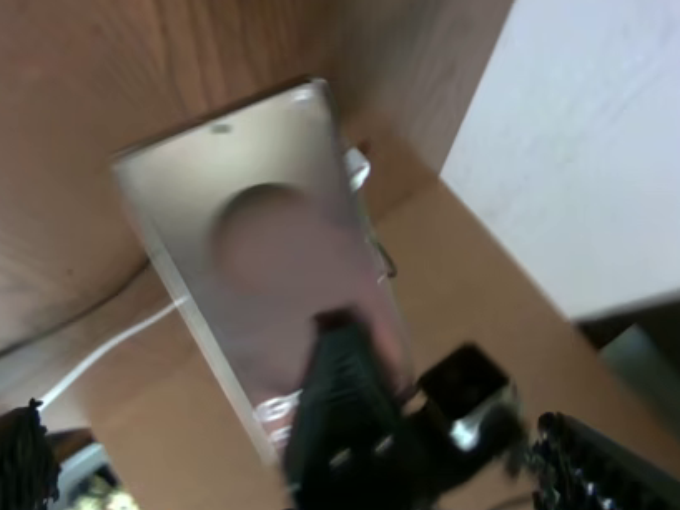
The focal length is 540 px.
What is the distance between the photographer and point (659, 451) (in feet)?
3.009

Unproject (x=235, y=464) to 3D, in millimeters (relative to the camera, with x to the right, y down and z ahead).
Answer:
(-186, 369, 946)

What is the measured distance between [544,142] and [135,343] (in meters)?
0.595

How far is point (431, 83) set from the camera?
0.616m

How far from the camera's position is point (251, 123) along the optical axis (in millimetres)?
189

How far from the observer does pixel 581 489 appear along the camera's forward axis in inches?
3.25

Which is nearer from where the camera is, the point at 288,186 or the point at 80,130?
the point at 288,186

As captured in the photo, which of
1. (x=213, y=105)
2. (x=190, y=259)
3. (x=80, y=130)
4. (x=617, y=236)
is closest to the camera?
(x=190, y=259)

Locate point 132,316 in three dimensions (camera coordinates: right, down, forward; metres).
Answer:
(-0.247, 0.073, 0.626)

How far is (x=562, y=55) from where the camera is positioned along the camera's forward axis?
573 millimetres

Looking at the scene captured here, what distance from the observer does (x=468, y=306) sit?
994 millimetres

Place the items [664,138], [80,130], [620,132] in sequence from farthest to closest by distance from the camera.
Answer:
[620,132], [664,138], [80,130]

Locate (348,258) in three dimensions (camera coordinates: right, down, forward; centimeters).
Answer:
(0.3, 0.1, 23.1)

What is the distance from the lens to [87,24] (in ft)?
0.811

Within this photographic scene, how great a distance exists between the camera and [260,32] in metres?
0.338

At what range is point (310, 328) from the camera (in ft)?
0.783

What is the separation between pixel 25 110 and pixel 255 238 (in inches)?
6.06

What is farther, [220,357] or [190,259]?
[220,357]

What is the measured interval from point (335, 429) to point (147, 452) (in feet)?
2.743

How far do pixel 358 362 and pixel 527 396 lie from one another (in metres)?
0.800

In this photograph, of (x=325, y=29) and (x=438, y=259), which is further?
(x=438, y=259)

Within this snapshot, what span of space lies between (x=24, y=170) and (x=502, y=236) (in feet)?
2.790

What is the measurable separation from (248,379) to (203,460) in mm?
803
